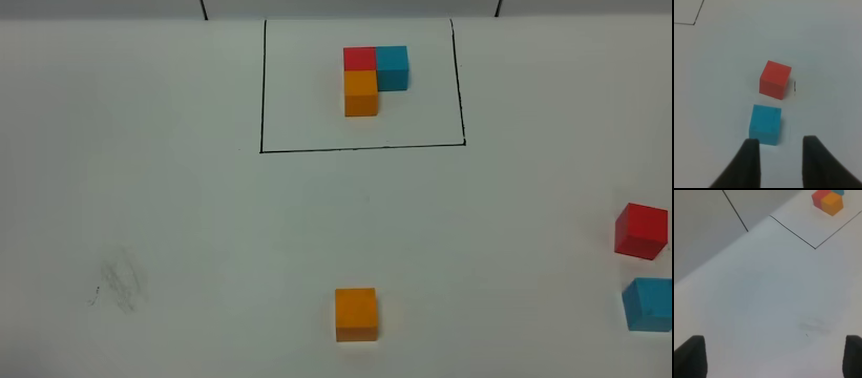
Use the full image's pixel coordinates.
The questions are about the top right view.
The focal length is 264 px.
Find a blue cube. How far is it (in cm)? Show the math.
Location: (765, 124)
Edge pixels: (763, 143), (768, 106)
Apparent span = √((768 - 763)² + (143 - 106)²) = 37 px
Actual span ≈ 5.3 cm
Depth = focal length · actual span / apparent span = 264 · 5.3 / 37 = 37.8 cm
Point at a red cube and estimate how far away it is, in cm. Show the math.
Location: (775, 78)
Edge pixels: (769, 95), (779, 63)
Apparent span = √((779 - 769)² + (95 - 63)²) = 34 px
Actual span ≈ 5.4 cm
Depth = focal length · actual span / apparent span = 264 · 5.4 / 34 = 41.9 cm
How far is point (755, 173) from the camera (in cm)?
9.9
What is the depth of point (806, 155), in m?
0.105
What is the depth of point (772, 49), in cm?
49.8
